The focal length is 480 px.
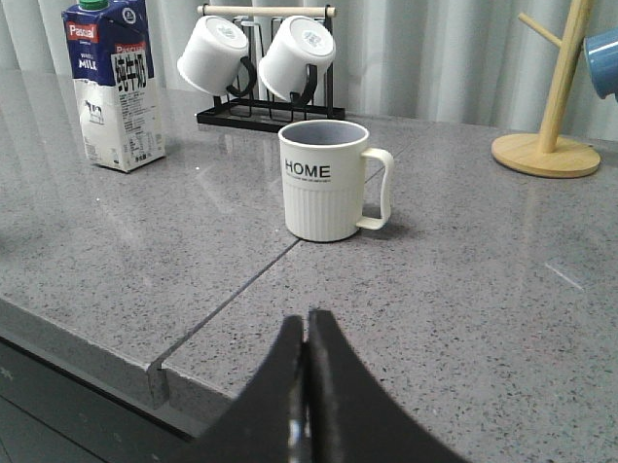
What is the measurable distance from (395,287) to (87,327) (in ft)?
0.767

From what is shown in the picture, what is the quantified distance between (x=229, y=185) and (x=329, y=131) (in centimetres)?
16.9

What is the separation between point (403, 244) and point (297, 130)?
0.145 meters

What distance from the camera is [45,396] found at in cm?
47.2

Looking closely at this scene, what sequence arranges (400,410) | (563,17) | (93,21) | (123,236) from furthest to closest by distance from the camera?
(563,17) > (93,21) > (123,236) > (400,410)

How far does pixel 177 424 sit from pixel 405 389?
161mm

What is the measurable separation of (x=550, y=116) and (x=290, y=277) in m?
0.401

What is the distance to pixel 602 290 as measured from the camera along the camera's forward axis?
14.74 inches

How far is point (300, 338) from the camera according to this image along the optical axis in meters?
0.099

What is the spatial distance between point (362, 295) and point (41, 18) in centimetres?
121.7

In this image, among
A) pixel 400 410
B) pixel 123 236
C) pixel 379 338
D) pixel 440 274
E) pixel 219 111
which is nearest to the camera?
pixel 400 410

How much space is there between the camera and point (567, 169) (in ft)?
1.840

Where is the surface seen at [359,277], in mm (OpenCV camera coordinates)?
(42, 38, 397)

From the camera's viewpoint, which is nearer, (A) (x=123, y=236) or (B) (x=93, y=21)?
(A) (x=123, y=236)

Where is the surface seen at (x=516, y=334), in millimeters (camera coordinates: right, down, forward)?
(142, 70, 334)

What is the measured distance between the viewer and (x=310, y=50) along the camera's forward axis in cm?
64.5

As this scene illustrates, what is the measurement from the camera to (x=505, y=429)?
0.267 m

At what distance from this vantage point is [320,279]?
0.396 metres

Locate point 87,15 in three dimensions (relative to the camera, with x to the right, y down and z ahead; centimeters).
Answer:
(-24.7, -24.1, 53.2)

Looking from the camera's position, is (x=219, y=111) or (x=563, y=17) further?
(x=219, y=111)

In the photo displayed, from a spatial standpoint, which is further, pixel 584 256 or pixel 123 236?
pixel 123 236

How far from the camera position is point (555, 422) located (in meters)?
0.270

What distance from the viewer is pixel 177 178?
1.959 feet
